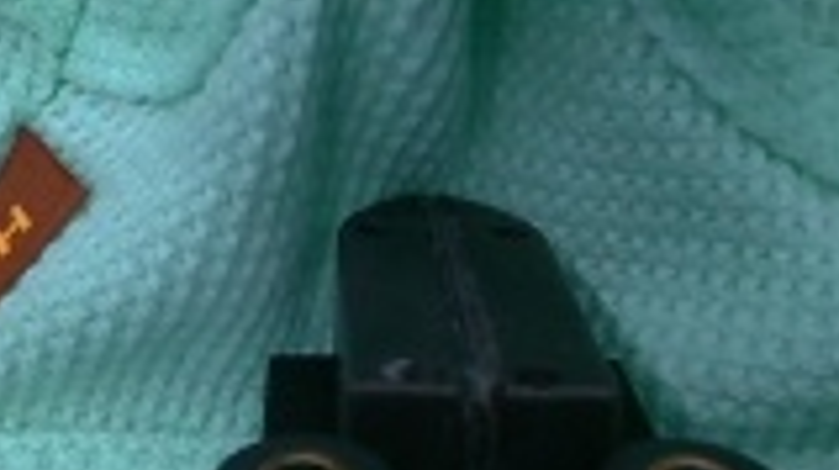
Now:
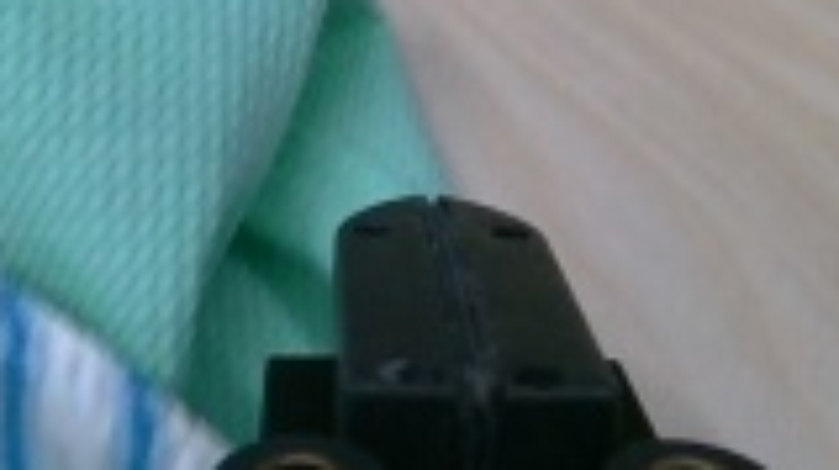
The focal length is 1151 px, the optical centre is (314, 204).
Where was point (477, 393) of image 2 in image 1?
on the gripper
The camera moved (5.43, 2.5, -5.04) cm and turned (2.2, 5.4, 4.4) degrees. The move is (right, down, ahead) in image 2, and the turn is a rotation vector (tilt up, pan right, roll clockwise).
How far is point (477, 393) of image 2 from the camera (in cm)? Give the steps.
Match in image 1: it moves with the camera, so can't triangulate
Estimated depth: about 7.4 cm
